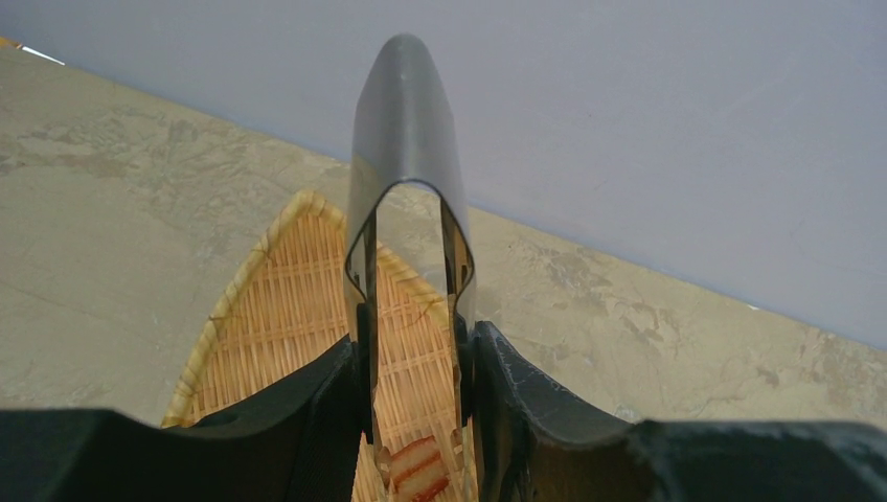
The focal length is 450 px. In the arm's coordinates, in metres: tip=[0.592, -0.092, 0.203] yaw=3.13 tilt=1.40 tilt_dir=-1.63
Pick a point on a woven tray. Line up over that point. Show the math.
Woven tray: pixel (283, 315)
Where the gripper would land: (367, 428)
Error right in the picture ≈ -0.063 m
Error up in the picture ≈ 0.064 m
Picture right, in the arm's axes = (cos(yaw), sin(yaw)) = (cos(3.13), sin(3.13)) = (-1.000, 0.012)
Picture up, in the arm's axes = (-sin(yaw), cos(yaw)) = (-0.012, -1.000)
Move = error right × picture right + error up × picture up = -0.063 × (-1.000, 0.012) + 0.064 × (-0.012, -1.000) = (0.062, -0.065) m
Goal = tip + move = (0.592, -0.092) + (0.062, -0.065) = (0.654, -0.157) m
Length of the move = √(0.062² + (-0.065)²) = 0.090 m
Already lined up (within 0.02 m)? 0.090 ≥ 0.02, so no
